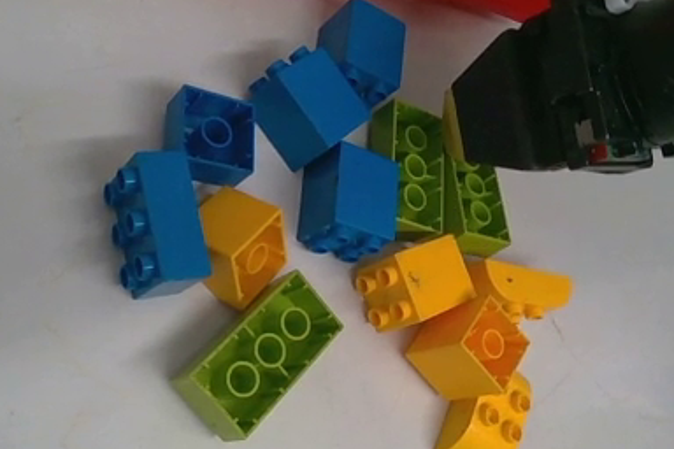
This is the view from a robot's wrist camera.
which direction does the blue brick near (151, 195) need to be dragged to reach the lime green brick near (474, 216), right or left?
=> right
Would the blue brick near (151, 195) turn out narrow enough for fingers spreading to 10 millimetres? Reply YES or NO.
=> NO
